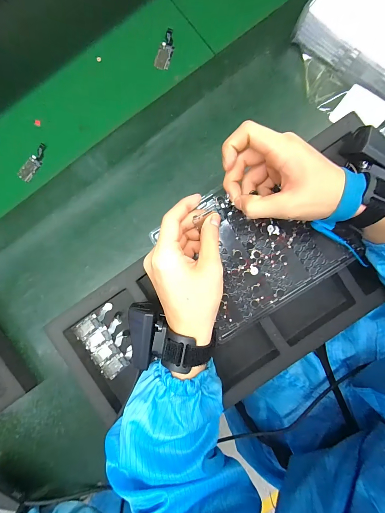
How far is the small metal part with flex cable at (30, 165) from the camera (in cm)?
38.1
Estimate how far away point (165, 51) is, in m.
0.373
